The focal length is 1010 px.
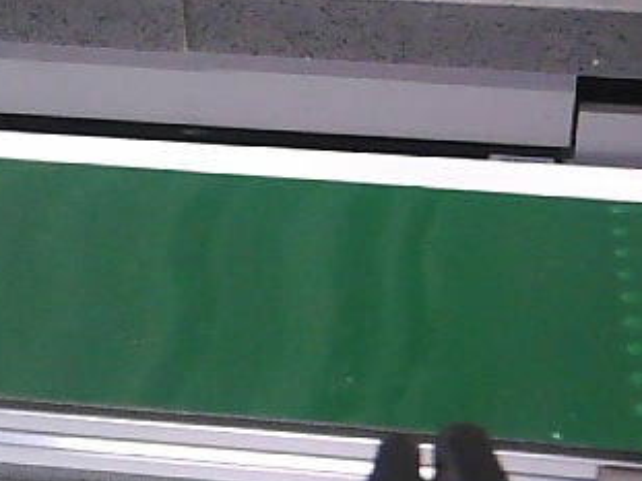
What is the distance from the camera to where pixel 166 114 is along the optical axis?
2.021ft

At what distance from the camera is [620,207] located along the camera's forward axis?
386 millimetres

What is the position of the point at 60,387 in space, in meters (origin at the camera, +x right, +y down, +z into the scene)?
(-0.074, 0.042, 0.304)

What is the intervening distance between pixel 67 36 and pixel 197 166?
0.337ft

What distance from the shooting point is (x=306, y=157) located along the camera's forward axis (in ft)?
1.946

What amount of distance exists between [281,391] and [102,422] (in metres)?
0.050

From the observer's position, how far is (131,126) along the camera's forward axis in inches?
24.59

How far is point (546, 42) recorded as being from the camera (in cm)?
54.1

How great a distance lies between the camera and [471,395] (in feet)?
0.956

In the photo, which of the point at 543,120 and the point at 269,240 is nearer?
the point at 269,240

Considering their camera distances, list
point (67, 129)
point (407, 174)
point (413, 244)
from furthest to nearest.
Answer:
point (67, 129), point (407, 174), point (413, 244)

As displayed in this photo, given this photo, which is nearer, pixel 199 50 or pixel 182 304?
pixel 182 304

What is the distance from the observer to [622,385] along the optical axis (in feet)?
0.959

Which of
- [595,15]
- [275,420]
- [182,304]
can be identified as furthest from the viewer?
[595,15]

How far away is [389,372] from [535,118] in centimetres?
31.5

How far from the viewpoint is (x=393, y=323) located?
325 millimetres

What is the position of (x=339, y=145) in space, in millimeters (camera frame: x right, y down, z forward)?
(11, -57, 608)

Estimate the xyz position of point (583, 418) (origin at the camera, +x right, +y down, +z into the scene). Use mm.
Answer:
(73, 50, 280)

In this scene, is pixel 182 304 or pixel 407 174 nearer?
pixel 182 304

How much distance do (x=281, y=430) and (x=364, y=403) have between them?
2.5 cm

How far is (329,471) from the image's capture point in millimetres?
286

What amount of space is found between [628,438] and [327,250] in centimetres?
13.5

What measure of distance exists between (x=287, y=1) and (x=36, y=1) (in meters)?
0.140
